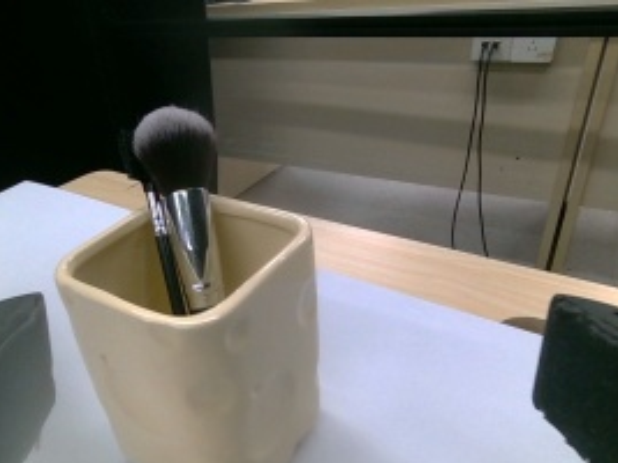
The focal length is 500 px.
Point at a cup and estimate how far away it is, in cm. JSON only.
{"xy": [207, 357], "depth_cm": 16.1}
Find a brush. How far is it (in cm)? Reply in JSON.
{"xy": [177, 195], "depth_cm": 21.2}
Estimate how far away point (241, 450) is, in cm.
19.2
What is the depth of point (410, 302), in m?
0.323
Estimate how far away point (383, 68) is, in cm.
132.1
